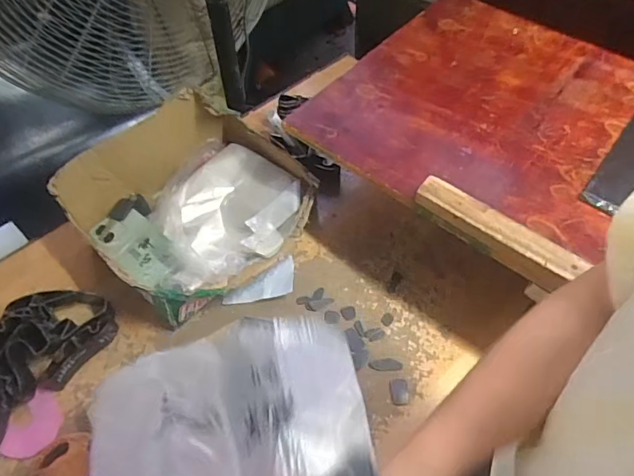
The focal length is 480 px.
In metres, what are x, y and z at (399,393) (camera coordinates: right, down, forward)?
(0.104, 0.195, 0.601)

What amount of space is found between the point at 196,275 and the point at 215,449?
0.311 metres

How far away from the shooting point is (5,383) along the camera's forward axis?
0.578 metres

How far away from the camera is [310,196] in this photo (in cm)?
71.0

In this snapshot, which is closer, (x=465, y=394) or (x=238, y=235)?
(x=465, y=394)

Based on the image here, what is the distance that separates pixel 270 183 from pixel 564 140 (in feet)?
1.380

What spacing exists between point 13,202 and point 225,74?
24.29 inches

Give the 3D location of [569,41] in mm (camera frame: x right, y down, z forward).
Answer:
(384, -298, 729)

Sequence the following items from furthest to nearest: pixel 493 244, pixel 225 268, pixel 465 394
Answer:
1. pixel 225 268
2. pixel 493 244
3. pixel 465 394

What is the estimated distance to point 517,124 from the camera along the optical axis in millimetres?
643

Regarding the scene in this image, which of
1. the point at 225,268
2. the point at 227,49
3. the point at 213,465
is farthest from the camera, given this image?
the point at 227,49

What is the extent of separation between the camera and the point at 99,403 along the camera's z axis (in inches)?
16.32

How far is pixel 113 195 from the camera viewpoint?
28.85 inches

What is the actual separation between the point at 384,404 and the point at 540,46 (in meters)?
0.575

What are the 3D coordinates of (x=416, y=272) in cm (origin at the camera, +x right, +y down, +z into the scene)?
(14.6, 5.1, 70.4)

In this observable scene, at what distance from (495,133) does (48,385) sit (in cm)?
66.4

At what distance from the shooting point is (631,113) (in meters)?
0.646

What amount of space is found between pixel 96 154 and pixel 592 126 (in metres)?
0.678

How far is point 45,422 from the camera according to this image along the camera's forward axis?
0.590m

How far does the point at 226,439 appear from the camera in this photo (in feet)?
1.242

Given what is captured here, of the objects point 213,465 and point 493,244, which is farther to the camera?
point 493,244

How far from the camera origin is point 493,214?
538mm

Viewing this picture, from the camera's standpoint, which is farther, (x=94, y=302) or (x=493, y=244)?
(x=94, y=302)
